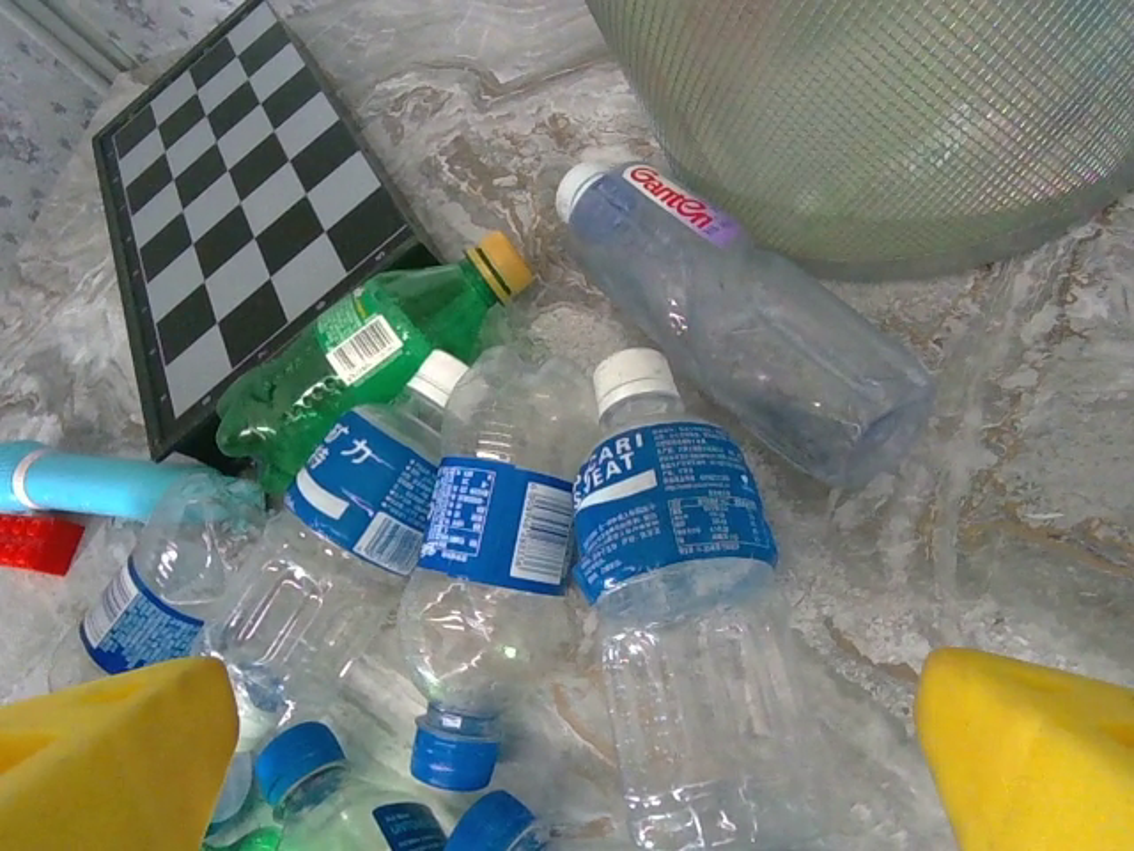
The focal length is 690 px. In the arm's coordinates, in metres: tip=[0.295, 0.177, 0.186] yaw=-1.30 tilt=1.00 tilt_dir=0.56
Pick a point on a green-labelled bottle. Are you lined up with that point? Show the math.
Green-labelled bottle: at (357, 355)
Where the gripper would land if lowered straight down: (763, 742)
Error right in the picture ~ -0.146 m
Error up in the picture ~ 0.159 m
Picture right, in the arm's axes = (cos(yaw), sin(yaw)) = (cos(-1.30), sin(-1.30)) = (0.267, -0.964)
Picture up, in the arm's axes = (-sin(yaw), cos(yaw)) = (0.964, 0.267)
Move = error right * picture right + error up * picture up = -0.146 * (0.267, -0.964) + 0.159 * (0.964, 0.267) = (0.114, 0.183) m
Goal = tip + move = (0.295, 0.177) + (0.114, 0.183) = (0.409, 0.360) m
Length of the move = sqrt(0.114**2 + 0.183**2) = 0.216 m
Lined up (within 0.02 m)? 0.216 >= 0.02, so no
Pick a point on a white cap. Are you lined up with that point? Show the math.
White cap: at (628, 373)
Where the gripper would land if lowered straight down: (763, 742)
Error right in the picture ~ -0.028 m
Error up in the picture ~ 0.123 m
Picture right, in the arm's axes = (cos(yaw), sin(yaw)) = (cos(-1.30), sin(-1.30)) = (0.267, -0.964)
Picture up, in the arm's axes = (-sin(yaw), cos(yaw)) = (0.964, 0.267)
Move = error right * picture right + error up * picture up = -0.028 * (0.267, -0.964) + 0.123 * (0.964, 0.267) = (0.111, 0.060) m
Goal = tip + move = (0.295, 0.177) + (0.111, 0.060) = (0.406, 0.237) m
Length of the move = sqrt(0.111**2 + 0.060**2) = 0.126 m
Lined up (within 0.02 m)? 0.126 >= 0.02, so no
